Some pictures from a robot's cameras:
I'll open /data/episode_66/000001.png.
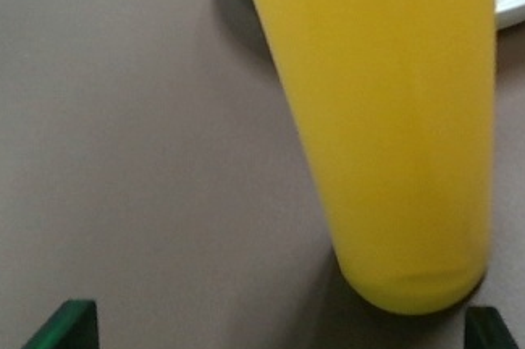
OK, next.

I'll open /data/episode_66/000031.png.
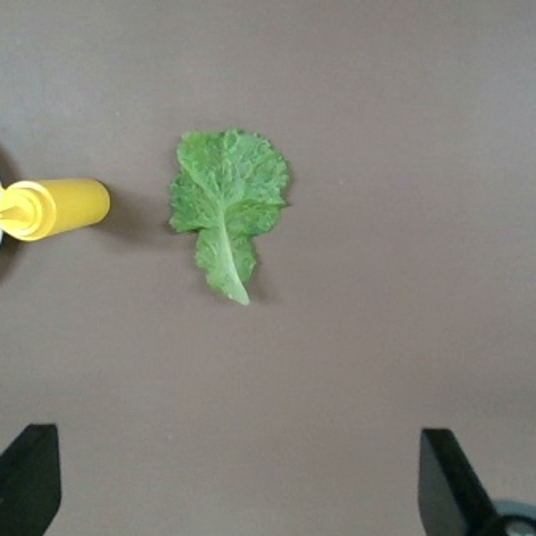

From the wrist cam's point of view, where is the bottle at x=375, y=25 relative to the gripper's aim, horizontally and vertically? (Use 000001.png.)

0.7 inches right and 3.0 inches up, roughly.

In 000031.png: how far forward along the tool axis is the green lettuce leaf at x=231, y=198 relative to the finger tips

About 17.3 inches, forward only.

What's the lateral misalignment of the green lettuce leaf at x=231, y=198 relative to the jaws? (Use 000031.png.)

Roughly 1.5 inches left for the green lettuce leaf at x=231, y=198.

